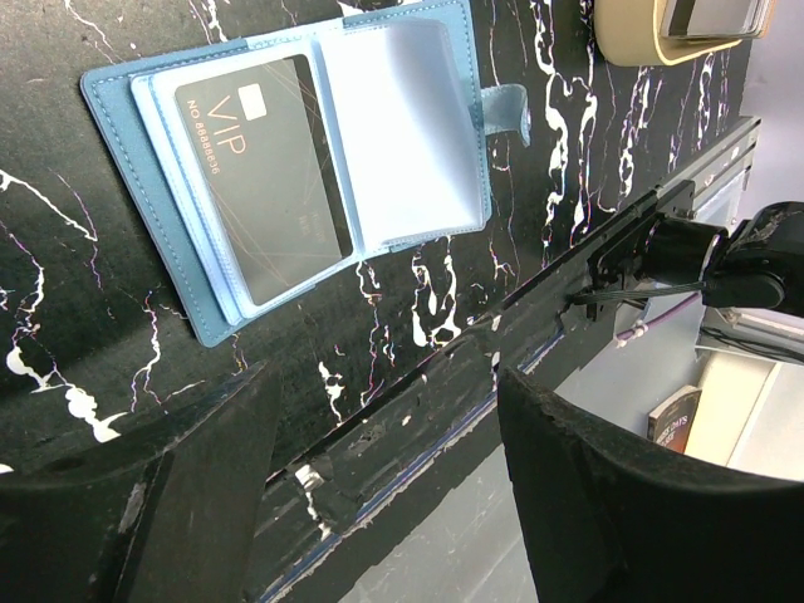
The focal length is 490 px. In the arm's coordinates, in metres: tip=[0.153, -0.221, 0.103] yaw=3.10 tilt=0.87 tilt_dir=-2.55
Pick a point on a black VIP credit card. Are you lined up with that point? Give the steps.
Black VIP credit card: at (253, 119)
Going straight down, the gripper lands at: (261, 298)
Error right in the picture ≈ 0.004 m
Error up in the picture ≈ 0.068 m
Picture right, in the arm's axes = (cos(yaw), sin(yaw)) = (cos(3.10), sin(3.10)) = (-0.999, 0.042)
Picture up, in the arm's axes = (-sin(yaw), cos(yaw)) = (-0.042, -0.999)
Move = error right · picture right + error up · picture up = 0.004 · (-0.999, 0.042) + 0.068 · (-0.042, -0.999) = (-0.007, -0.068) m
Target = tip + move = (0.153, -0.221) + (-0.007, -0.068) = (0.146, -0.289) m
Distance to move = √((-0.007)² + (-0.068)²) = 0.068 m
Lined up (within 0.02 m)? 0.068 ≥ 0.02, so no
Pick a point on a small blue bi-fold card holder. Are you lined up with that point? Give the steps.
Small blue bi-fold card holder: at (292, 156)
Going straight down, the gripper lands at: (261, 298)
Error right in the picture ≈ 0.019 m
Error up in the picture ≈ 0.054 m
Picture right, in the arm's axes = (cos(yaw), sin(yaw)) = (cos(3.10), sin(3.10)) = (-0.999, 0.042)
Picture up, in the arm's axes = (-sin(yaw), cos(yaw)) = (-0.042, -0.999)
Move = error right · picture right + error up · picture up = 0.019 · (-0.999, 0.042) + 0.054 · (-0.042, -0.999) = (-0.021, -0.053) m
Target = tip + move = (0.153, -0.221) + (-0.021, -0.053) = (0.132, -0.274) m
Distance to move = √((-0.021)² + (-0.053)²) = 0.057 m
Lined up (within 0.02 m)? 0.057 ≥ 0.02, so no
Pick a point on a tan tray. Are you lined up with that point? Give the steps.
Tan tray: at (626, 24)
Going straight down, the gripper lands at: (261, 298)
Error right in the picture ≈ 0.254 m
Error up in the picture ≈ 0.117 m
Picture right, in the arm's axes = (cos(yaw), sin(yaw)) = (cos(3.10), sin(3.10)) = (-0.999, 0.042)
Picture up, in the arm's axes = (-sin(yaw), cos(yaw)) = (-0.042, -0.999)
Move = error right · picture right + error up · picture up = 0.254 · (-0.999, 0.042) + 0.117 · (-0.042, -0.999) = (-0.259, -0.106) m
Target = tip + move = (0.153, -0.221) + (-0.259, -0.106) = (-0.106, -0.327) m
Distance to move = √((-0.259)² + (-0.106)²) = 0.280 m
Lined up (within 0.02 m)? 0.280 ≥ 0.02, so no
